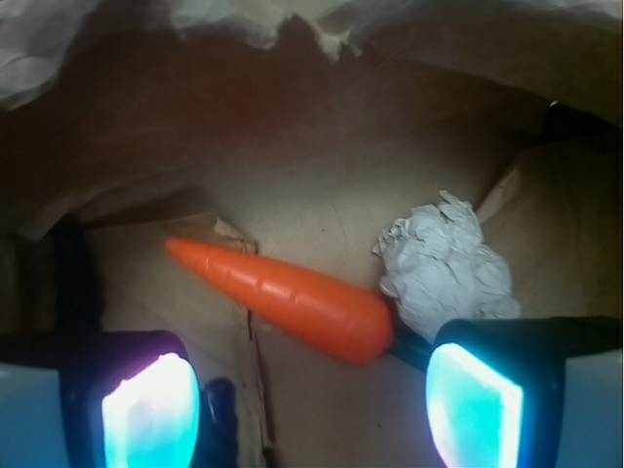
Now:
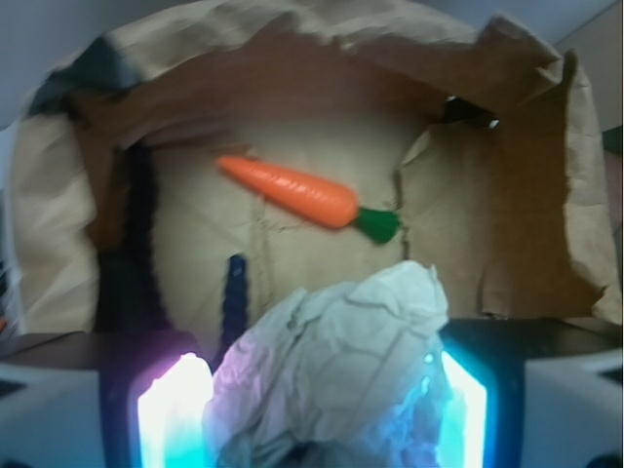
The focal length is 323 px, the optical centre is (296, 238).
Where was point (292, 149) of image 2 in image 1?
[292, 209]
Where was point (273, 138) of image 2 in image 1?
[261, 195]
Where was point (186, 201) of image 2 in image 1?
[140, 300]
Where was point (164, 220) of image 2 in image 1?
[111, 330]
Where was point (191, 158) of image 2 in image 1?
[143, 235]
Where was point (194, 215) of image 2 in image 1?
[151, 321]
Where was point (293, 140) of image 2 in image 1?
[293, 195]
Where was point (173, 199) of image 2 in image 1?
[121, 298]
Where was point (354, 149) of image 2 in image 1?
[391, 200]
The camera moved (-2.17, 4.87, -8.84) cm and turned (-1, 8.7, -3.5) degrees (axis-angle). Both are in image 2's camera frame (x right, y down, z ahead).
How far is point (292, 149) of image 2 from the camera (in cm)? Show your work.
Match in image 1: (292, 209)
Lens distortion: small
Corrected for the turn = (292, 209) rotated by (1, -8.7, 3.5) degrees = (244, 201)
Parallax in y = 201 - 149 = 52 px
Pixels from centre = 201 - 238 = -37 px
Depth = (focal length * move down - pixels from centre * move ahead) / parallax = (323 * 4.87 - (-37) * (-8.84)) / 52 = (1573.01 - 327.08) / 52 = 1245.93 / 52 = 24.0 cm
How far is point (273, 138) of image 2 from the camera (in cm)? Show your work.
Match in image 1: (261, 195)
Lens distortion: small
Corrected for the turn = (261, 195) rotated by (1, -8.7, 3.5) degrees = (213, 184)
Parallax in x = 213 - 273 = -60 px
Pixels from centre = 213 - 296 = -83 px
Depth = (focal length * move right - pixels from centre * move ahead) / parallax = (323 * (-2.17) - (-83) * (-8.84)) / (-60) = (-700.91 - 733.72) / (-60) = -1434.63 / (-60) = 23.9 cm
